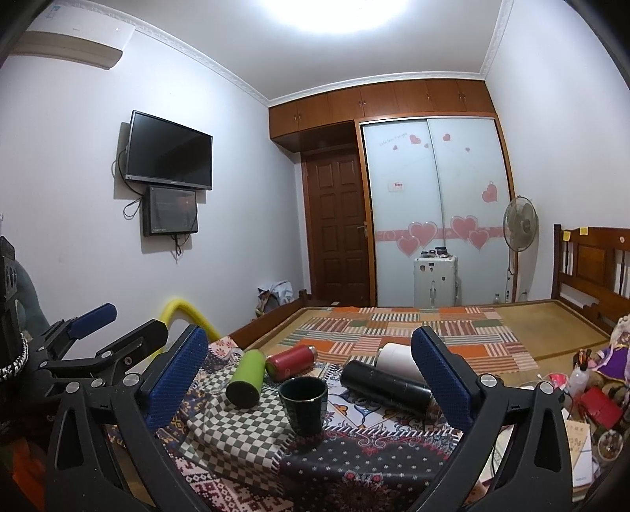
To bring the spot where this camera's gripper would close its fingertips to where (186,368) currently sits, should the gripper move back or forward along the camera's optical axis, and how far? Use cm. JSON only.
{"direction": "back", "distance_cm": 3.9}

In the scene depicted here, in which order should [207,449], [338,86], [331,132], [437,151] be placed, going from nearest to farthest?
[207,449], [437,151], [338,86], [331,132]

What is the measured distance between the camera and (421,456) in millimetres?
231

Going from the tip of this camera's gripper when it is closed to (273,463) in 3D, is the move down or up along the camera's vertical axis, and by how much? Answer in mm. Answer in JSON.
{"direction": "down", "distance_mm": 255}

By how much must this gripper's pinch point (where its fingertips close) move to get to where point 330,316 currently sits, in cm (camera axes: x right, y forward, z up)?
(14.3, 135.5, -30.7)

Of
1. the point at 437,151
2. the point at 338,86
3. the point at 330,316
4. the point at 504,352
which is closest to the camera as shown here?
the point at 504,352

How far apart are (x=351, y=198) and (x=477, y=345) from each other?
94.93 inches

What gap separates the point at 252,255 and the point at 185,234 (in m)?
0.807

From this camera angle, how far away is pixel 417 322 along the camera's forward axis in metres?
1.203

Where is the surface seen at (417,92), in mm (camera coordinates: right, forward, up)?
(1120, 1866, 1725)

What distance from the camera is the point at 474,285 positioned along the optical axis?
1939mm

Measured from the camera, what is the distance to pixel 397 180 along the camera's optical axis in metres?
2.156

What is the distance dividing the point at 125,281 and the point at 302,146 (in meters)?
2.605

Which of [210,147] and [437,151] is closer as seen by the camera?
[210,147]

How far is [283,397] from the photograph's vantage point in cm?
30.8

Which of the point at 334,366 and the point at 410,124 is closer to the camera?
the point at 334,366

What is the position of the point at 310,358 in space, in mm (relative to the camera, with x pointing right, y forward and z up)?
(7, 547, -230)

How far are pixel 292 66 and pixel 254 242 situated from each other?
1792 millimetres

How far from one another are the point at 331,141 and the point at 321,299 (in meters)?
2.061

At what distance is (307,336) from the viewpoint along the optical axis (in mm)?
1201

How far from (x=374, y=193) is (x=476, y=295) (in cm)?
143.2

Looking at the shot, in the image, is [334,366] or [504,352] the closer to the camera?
[334,366]

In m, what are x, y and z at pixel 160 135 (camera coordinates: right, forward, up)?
(-0.900, 1.147, 0.773)

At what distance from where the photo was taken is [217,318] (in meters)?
1.740

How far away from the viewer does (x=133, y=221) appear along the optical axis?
111.0 centimetres

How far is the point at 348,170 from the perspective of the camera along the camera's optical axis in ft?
9.543

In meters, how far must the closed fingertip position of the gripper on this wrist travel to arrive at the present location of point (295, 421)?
0.271
